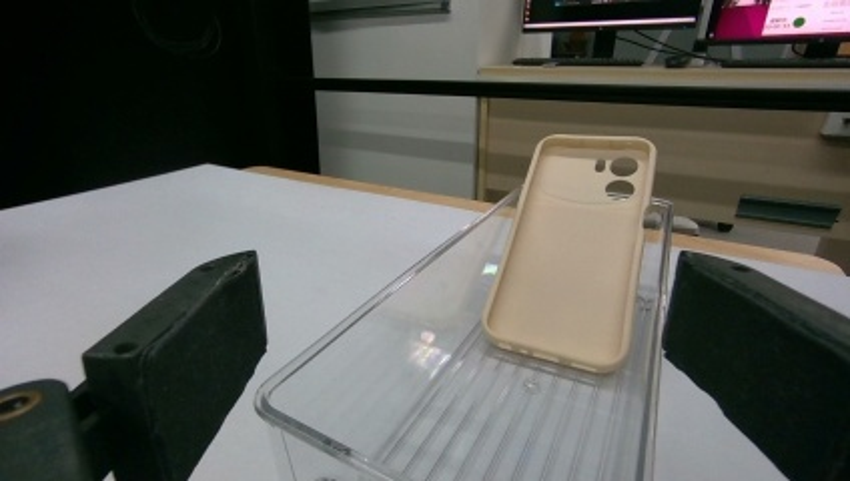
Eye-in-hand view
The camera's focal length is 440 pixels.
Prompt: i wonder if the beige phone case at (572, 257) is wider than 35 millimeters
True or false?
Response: true

